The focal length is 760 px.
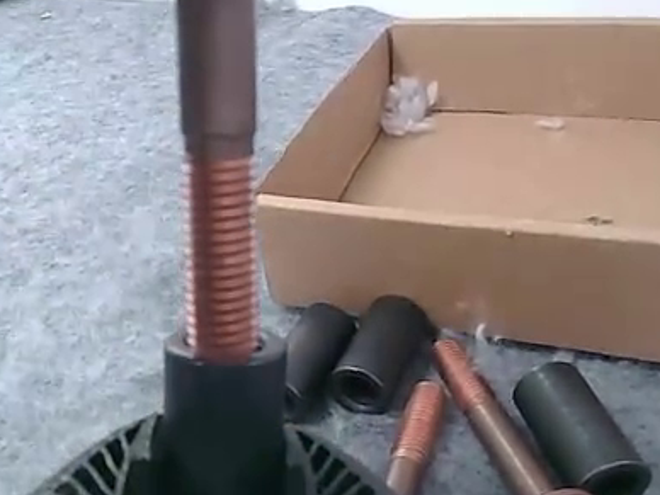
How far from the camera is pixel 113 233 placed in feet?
1.003

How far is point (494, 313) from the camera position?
0.222 m

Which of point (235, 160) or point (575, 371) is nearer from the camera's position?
point (235, 160)

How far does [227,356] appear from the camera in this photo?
0.358ft

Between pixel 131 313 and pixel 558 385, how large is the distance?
14.2 centimetres

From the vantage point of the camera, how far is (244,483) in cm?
11.4

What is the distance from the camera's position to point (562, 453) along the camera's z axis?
0.603 feet

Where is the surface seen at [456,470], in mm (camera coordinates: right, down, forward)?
(32, 57, 195)

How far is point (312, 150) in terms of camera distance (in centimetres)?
27.9

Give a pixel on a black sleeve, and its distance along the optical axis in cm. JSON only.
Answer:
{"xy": [218, 465], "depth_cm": 11.2}

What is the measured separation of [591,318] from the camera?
0.211 meters

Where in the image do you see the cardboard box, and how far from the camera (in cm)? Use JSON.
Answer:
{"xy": [523, 281], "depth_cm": 21.0}

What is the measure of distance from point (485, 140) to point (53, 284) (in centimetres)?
18.3

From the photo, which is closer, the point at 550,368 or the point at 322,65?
the point at 550,368

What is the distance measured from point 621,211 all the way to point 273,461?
19.7 centimetres

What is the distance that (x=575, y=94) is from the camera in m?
0.332

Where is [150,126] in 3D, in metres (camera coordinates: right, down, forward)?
(-0.091, -0.062, 0.388)

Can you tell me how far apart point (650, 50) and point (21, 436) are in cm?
27.0

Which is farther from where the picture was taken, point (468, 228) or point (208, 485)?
point (468, 228)
